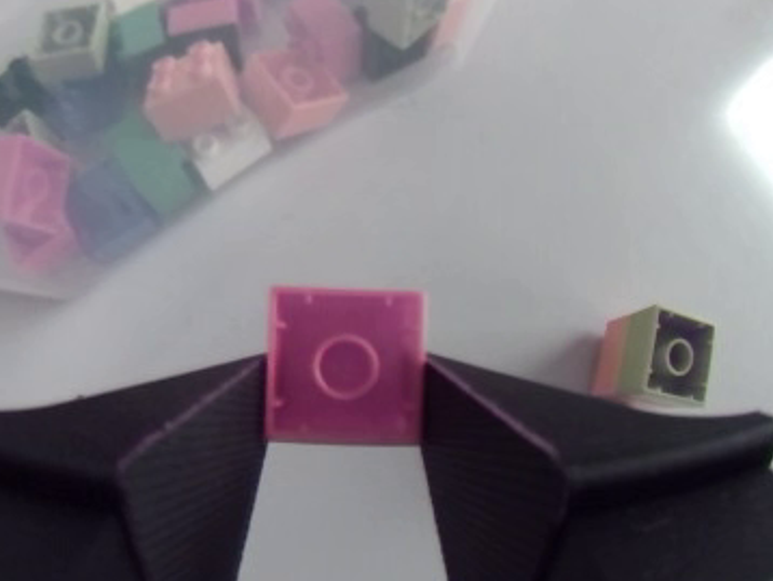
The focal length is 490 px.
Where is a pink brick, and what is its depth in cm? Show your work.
Position in the image: (346, 361)
Edge pixels: (342, 444), (347, 290)
Span in pixels = sqrt((347 - 342)**2 + (444 - 290)**2) = 154 px
Real span ~ 3.1 cm
Depth = focal length * real span / span in pixels = 490 * 3.1 / 154 = 9.9 cm
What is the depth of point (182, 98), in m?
0.129
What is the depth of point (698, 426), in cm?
4.4
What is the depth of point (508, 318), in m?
0.186
